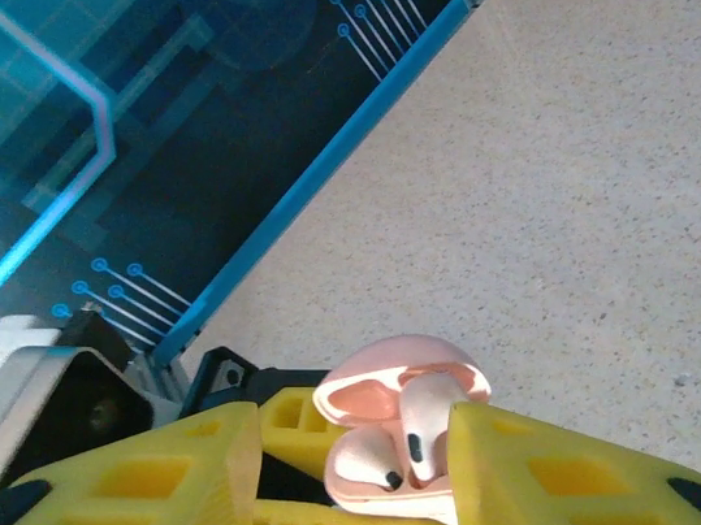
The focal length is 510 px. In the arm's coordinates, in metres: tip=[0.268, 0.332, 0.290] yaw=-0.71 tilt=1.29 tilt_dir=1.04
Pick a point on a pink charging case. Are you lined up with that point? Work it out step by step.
Pink charging case: at (357, 395)
Going straight down, the gripper lands at: (436, 481)
Error right in the picture ≈ -0.017 m
Error up in the picture ≈ 0.023 m
Picture right, in the arm's axes = (cos(yaw), sin(yaw)) = (cos(-0.71), sin(-0.71)) = (0.758, -0.652)
Picture up, in the arm's axes = (-sin(yaw), cos(yaw)) = (0.652, 0.758)
Move = error right * picture right + error up * picture up = -0.017 * (0.758, -0.652) + 0.023 * (0.652, 0.758) = (0.002, 0.029) m
Target = tip + move = (0.268, 0.332) + (0.002, 0.029) = (0.270, 0.361) m
Distance to move = sqrt(0.002^2 + 0.029^2) = 0.029 m
Lined up (within 0.02 m)? 0.029 >= 0.02, so no
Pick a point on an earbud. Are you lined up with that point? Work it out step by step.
Earbud: at (428, 395)
Going straight down, the gripper lands at: (436, 481)
Error right in the picture ≈ 0.002 m
Error up in the picture ≈ 0.018 m
Picture right, in the arm's axes = (cos(yaw), sin(yaw)) = (cos(-0.71), sin(-0.71)) = (0.758, -0.652)
Picture up, in the arm's axes = (-sin(yaw), cos(yaw)) = (0.652, 0.758)
Move = error right * picture right + error up * picture up = 0.002 * (0.758, -0.652) + 0.018 * (0.652, 0.758) = (0.013, 0.012) m
Target = tip + move = (0.268, 0.332) + (0.013, 0.012) = (0.281, 0.344) m
Distance to move = sqrt(0.013^2 + 0.012^2) = 0.018 m
Lined up (within 0.02 m)? 0.018 < 0.02, so yes
